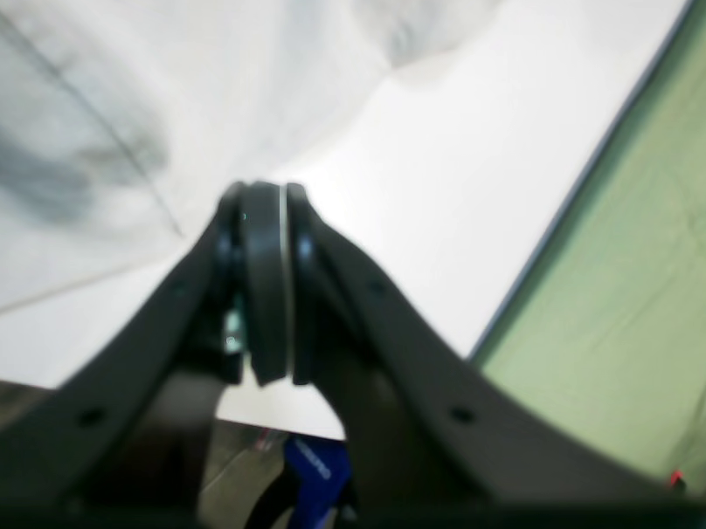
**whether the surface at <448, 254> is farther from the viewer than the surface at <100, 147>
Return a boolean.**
True

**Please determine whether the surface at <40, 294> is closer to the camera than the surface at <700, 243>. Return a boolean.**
True

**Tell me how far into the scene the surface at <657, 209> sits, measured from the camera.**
32.8 cm from the camera.

